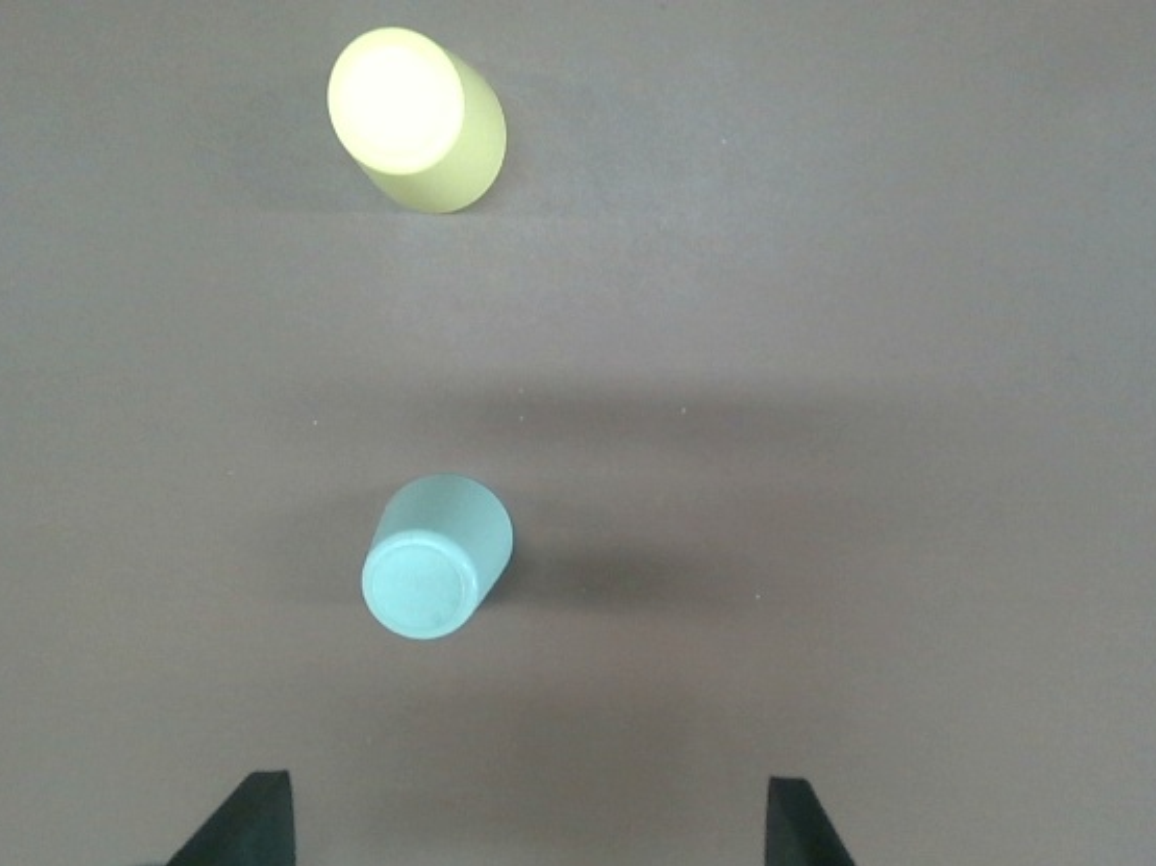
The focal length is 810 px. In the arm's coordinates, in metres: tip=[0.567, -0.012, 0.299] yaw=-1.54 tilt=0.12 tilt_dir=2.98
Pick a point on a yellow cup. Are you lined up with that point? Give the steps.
Yellow cup: pixel (415, 115)
Where the gripper would land: (577, 483)
Gap right in the picture: about -0.063 m
Gap up in the picture: about 0.176 m
Picture right, in the arm's axes = (cos(yaw), sin(yaw)) = (cos(-1.54), sin(-1.54)) = (0.031, -1.000)
Picture up, in the arm's axes = (-sin(yaw), cos(yaw)) = (1.000, 0.031)
Move = gap right * picture right + gap up * picture up = -0.063 * (0.031, -1.000) + 0.176 * (1.000, 0.031) = (0.174, 0.068) m
New position = tip + move = (0.567, -0.012) + (0.174, 0.068) = (0.741, 0.056) m
Distance to move = sqrt(0.174^2 + 0.068^2) = 0.187 m
Lined up (within 0.02 m)? 0.187 >= 0.02, so no
